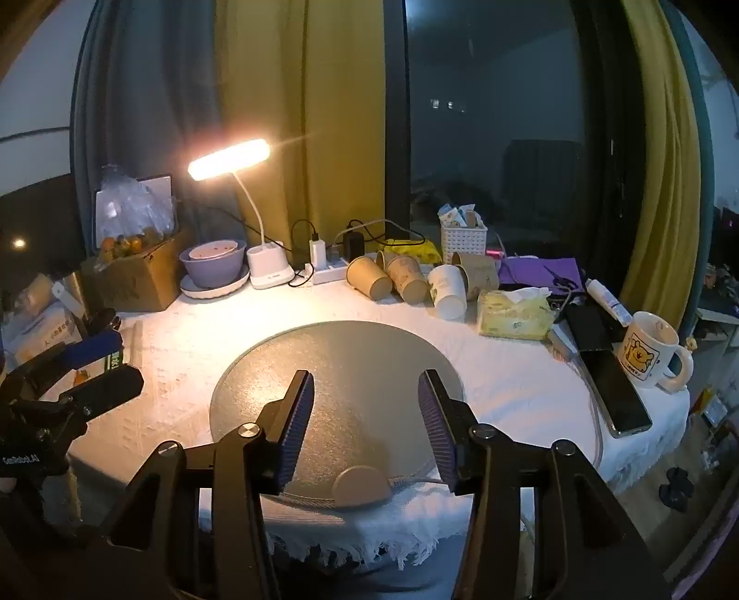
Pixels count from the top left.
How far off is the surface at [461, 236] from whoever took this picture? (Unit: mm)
593 millimetres.
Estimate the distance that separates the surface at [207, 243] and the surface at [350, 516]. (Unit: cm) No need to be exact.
67 centimetres.
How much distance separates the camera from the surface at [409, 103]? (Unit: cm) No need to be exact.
58 centimetres.
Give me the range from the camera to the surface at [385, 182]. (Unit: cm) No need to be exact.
62 centimetres.
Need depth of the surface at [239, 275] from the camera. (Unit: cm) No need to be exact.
63 centimetres.
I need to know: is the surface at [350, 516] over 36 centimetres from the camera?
No.
